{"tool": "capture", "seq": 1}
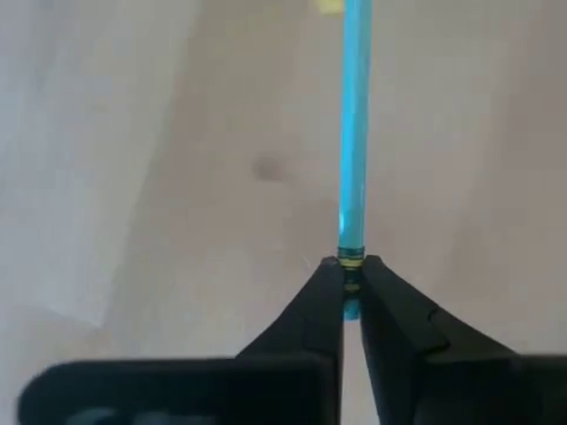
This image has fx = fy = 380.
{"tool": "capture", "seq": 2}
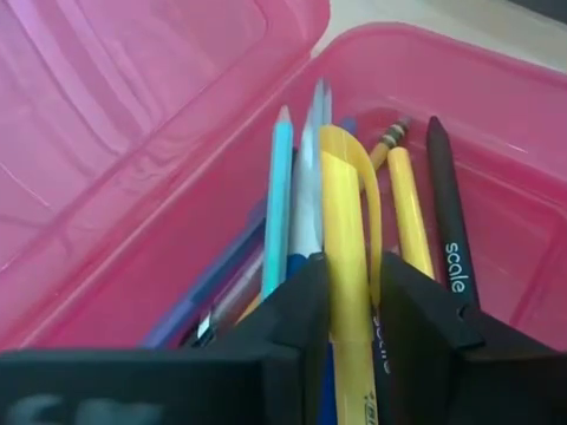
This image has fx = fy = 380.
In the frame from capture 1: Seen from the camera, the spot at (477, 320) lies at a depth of 6 inches.
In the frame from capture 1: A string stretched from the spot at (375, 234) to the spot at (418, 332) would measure 4 inches.
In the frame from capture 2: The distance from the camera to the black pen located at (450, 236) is 5 inches.
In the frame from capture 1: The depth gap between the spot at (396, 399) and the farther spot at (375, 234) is 3 inches.
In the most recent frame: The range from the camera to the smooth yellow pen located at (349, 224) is 4 inches.
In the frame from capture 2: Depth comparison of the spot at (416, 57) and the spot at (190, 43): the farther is the spot at (190, 43).
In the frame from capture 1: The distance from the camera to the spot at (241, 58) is 6 inches.
